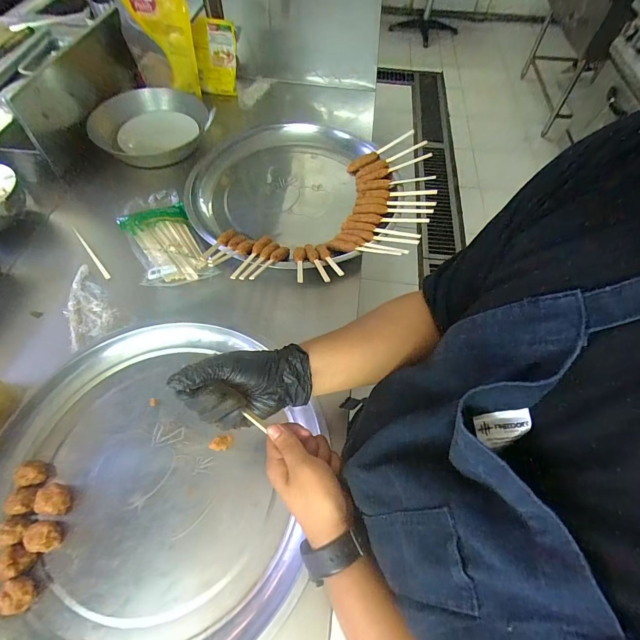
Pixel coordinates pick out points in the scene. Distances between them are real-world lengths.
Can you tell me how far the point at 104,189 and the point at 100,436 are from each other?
2.166ft

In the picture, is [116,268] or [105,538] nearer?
[105,538]

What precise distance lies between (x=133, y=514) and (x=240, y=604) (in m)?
0.187

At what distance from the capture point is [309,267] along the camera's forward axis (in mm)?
669

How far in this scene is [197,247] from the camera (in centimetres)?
72.5

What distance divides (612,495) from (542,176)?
0.742ft

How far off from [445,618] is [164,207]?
85.3cm

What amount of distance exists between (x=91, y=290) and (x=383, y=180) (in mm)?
664

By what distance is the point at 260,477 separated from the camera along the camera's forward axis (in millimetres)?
499

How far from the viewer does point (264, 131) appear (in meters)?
0.901

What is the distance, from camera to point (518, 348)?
217 mm

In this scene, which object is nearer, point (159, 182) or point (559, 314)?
point (559, 314)

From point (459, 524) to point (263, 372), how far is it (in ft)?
0.701

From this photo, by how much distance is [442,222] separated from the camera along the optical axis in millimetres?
711

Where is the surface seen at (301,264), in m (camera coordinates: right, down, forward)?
(-0.035, -0.104, 0.643)

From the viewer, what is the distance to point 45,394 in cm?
53.9

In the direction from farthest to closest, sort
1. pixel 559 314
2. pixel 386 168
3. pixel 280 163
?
pixel 280 163
pixel 386 168
pixel 559 314

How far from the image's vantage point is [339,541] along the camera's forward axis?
11.95 inches

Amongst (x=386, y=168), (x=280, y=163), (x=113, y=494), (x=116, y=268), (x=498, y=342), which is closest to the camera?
(x=498, y=342)

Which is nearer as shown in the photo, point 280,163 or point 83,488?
point 83,488

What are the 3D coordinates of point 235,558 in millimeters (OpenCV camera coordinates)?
(-111, 313, 450)

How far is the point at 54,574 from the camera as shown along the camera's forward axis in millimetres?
443

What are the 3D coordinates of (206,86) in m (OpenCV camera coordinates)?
(-0.375, -0.769, 1.133)
